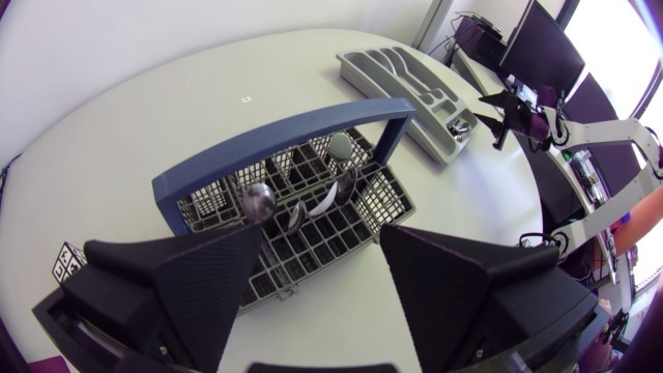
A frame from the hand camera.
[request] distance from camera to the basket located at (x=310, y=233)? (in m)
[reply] It's roughly 0.211 meters from the lens.
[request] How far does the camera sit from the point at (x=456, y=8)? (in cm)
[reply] Around 114.3 centimeters.
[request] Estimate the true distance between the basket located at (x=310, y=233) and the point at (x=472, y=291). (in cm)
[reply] That's roughly 17.6 centimeters.
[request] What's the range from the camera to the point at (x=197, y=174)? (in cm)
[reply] The point at (x=197, y=174) sits about 11.0 centimeters away.
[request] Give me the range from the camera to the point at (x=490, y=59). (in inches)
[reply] The depth is 38.9 inches.
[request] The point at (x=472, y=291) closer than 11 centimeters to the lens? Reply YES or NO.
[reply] YES.
